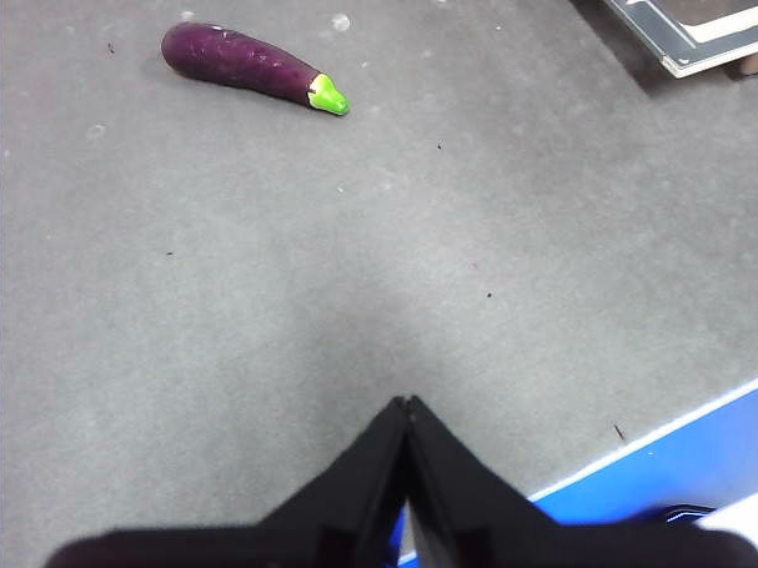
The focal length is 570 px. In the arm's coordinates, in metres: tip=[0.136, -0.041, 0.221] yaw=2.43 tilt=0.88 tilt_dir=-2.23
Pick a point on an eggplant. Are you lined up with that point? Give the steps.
Eggplant: at (252, 64)
Going straight down, the gripper lands at: (435, 551)
Error right in the picture ≈ -0.132 m
Error up in the picture ≈ 0.349 m
Picture right, in the arm's axes = (cos(yaw), sin(yaw)) = (cos(2.43), sin(2.43)) = (-0.757, 0.653)
Picture up, in the arm's axes = (-sin(yaw), cos(yaw)) = (-0.653, -0.757)
Move = error right · picture right + error up · picture up = -0.132 · (-0.757, 0.653) + 0.349 · (-0.653, -0.757) = (-0.128, -0.350) m
Goal = tip + move = (0.136, -0.041) + (-0.128, -0.350) = (0.008, -0.391) m
Distance to move = √((-0.128)² + (-0.350)²) = 0.373 m
Lined up (within 0.02 m)? 0.373 ≥ 0.02, so no
